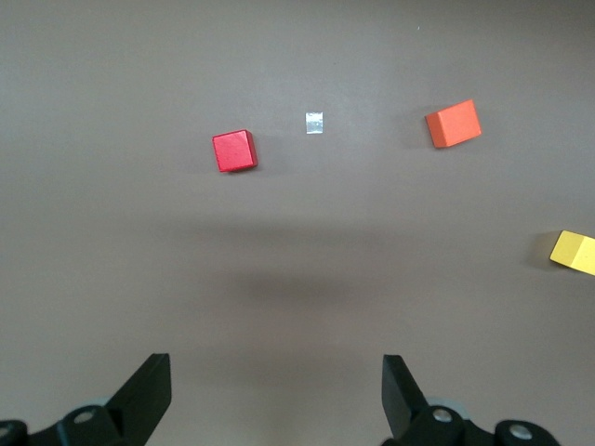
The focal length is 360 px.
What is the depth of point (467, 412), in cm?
62.0
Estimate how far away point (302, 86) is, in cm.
51.6
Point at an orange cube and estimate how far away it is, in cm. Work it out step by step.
Pixel: (453, 124)
Edge pixels: (448, 107), (460, 143)
Apparent span = sqrt((460 - 448)^2 + (143 - 107)^2) = 38 px
Physical span: about 5.1 cm
Distance = focal length * physical span / apparent span = 360 * 5.1 / 38 = 48.3 cm
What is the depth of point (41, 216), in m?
0.553
